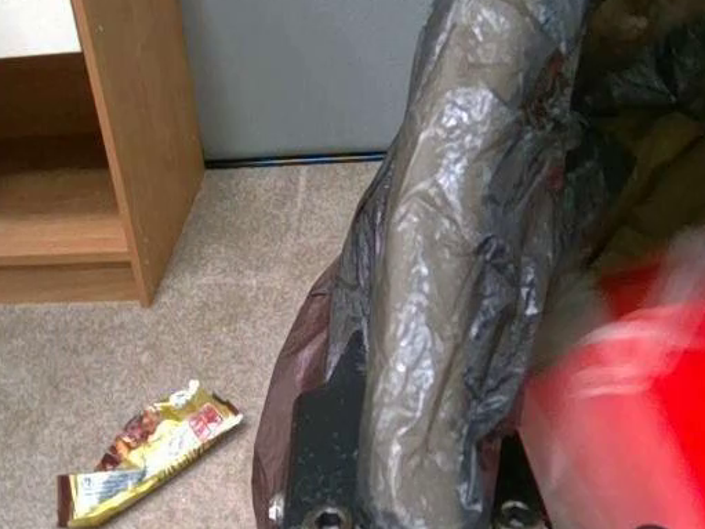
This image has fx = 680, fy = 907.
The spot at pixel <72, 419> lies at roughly 72.1 centimeters from the camera.
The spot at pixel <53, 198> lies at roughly 93.1 centimeters from the camera.
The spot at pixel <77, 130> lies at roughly 105.6 centimeters from the camera.
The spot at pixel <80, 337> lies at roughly 81.1 centimeters from the camera.
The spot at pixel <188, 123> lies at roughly 97.6 centimeters from the camera.
